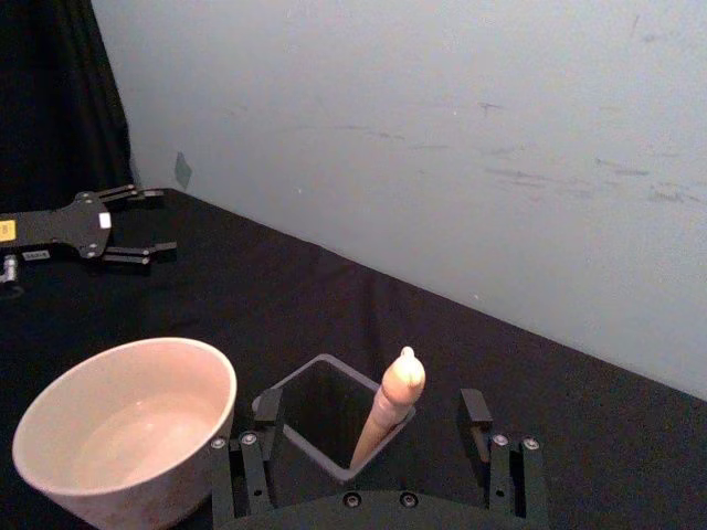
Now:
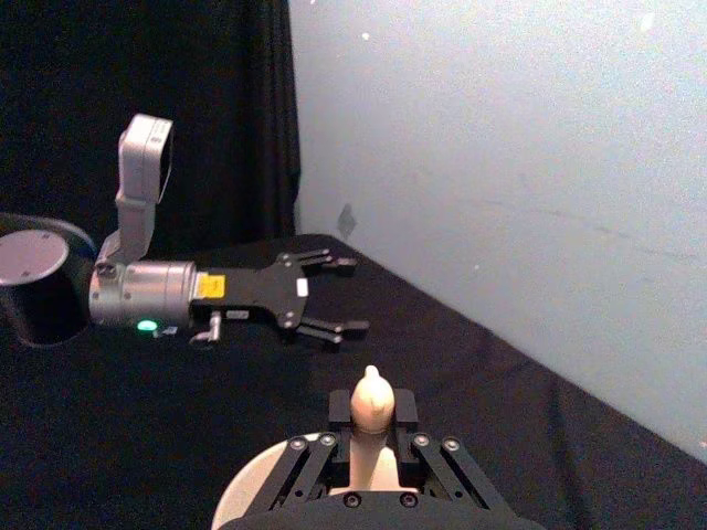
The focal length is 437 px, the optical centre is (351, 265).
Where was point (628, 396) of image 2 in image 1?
[426, 277]
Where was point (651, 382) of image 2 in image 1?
[438, 260]
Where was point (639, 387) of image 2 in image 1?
[431, 266]
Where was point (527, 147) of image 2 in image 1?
[318, 69]
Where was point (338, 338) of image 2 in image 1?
[146, 259]
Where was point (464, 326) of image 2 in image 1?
[296, 248]
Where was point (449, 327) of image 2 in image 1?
[282, 251]
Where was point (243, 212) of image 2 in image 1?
[70, 177]
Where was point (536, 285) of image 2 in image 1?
[347, 197]
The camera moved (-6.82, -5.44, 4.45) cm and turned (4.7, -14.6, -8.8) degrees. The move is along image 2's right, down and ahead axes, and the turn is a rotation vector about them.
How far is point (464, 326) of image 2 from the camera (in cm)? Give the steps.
In image 1: (296, 248)
Lens distortion: small
Without the rotation = (296, 248) rotated by (-4.7, 14.6, 8.8) degrees = (408, 284)
Shift in x = 408 - 464 = -56 px
Pixels from centre = 408 - 351 = 57 px
Depth = (focal length · move right - pixels from centre · move ahead) / shift = (437 · (-6.82) - 57 · 4.45) / (-56) = (-2980.34 - 253.65) / (-56) = -3233.99 / (-56) = 57.7 cm
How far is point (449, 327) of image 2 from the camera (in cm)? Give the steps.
In image 1: (282, 251)
Lens distortion: small
Without the rotation = (282, 251) rotated by (-4.7, 14.6, 8.8) degrees = (394, 285)
Shift in x = 394 - 449 = -55 px
Pixels from centre = 394 - 351 = 43 px
Depth = (focal length · move right - pixels from centre · move ahead) / shift = (437 · (-6.82) - 43 · 4.45) / (-55) = (-2980.34 - 191.35) / (-55) = -3171.69 / (-55) = 57.7 cm
